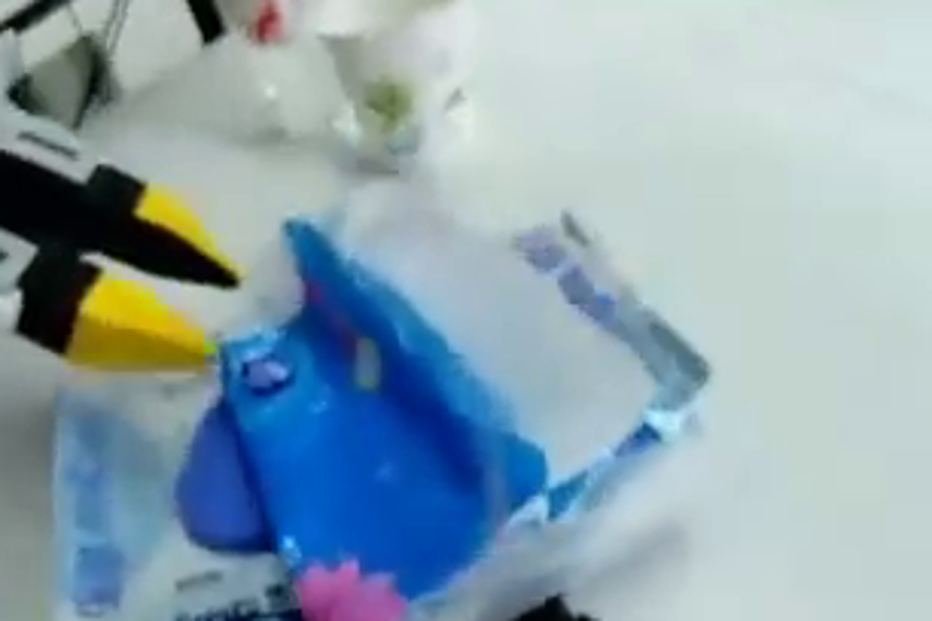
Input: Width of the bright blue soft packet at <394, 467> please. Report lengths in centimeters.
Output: About 6.3 centimeters.
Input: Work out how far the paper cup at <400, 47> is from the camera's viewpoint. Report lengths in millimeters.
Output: About 254 millimeters.
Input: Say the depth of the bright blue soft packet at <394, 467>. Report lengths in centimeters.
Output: About 15.9 centimeters.
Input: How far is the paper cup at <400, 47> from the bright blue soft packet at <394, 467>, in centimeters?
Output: About 18.7 centimeters.
